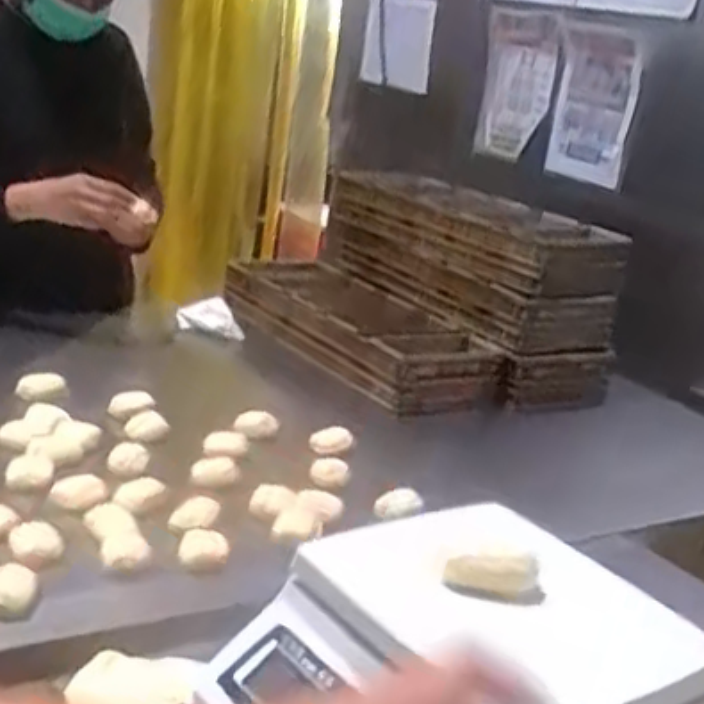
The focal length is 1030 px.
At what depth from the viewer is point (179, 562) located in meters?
1.069

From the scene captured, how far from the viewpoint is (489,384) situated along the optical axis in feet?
5.460

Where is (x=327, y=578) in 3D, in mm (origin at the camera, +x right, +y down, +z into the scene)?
(-16, 146, 664)

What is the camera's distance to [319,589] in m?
0.664

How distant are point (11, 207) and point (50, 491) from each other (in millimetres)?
727

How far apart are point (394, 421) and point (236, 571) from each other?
0.693 m

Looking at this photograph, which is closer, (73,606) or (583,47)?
(73,606)

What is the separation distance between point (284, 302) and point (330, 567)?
1.244 meters

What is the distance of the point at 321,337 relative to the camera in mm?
1796

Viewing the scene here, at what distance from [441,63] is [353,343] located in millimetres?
1344

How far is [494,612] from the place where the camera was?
0.653 metres

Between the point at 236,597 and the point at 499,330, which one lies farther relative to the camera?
the point at 499,330

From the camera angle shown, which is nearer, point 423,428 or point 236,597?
point 236,597

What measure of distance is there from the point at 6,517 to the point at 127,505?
0.128 meters

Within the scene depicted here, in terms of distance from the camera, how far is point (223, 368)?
1.882m

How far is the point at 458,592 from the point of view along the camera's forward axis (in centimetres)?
65.4

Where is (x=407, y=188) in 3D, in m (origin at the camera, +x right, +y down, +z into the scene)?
(0.106, -0.311, 1.992)

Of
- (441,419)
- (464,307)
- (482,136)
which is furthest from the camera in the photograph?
(482,136)

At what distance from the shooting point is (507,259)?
1.794m

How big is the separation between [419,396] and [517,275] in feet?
0.965

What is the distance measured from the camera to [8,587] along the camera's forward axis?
0.979 meters

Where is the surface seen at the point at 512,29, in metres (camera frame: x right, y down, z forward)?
(0.358, -0.716, 2.341)

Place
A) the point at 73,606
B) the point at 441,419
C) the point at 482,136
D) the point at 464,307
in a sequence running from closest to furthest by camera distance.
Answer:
the point at 73,606, the point at 441,419, the point at 464,307, the point at 482,136
